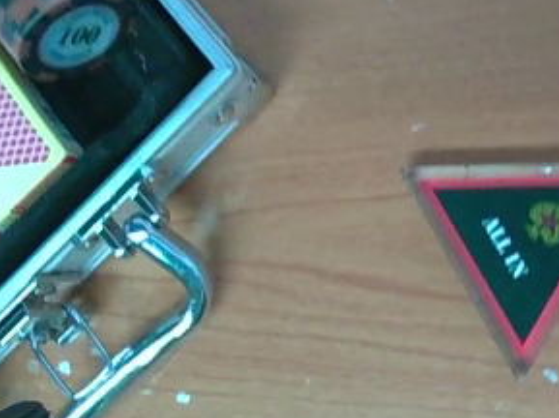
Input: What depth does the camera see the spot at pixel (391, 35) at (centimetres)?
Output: About 23.3 centimetres.
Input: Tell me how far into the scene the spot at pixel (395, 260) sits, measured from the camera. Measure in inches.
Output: About 8.9 inches.
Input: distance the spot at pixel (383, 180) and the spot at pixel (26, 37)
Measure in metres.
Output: About 0.113 metres.
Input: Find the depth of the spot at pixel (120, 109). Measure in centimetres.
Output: About 24.5 centimetres.
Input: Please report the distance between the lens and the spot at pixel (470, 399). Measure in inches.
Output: About 8.5 inches.
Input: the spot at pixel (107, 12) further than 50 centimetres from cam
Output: Nope.
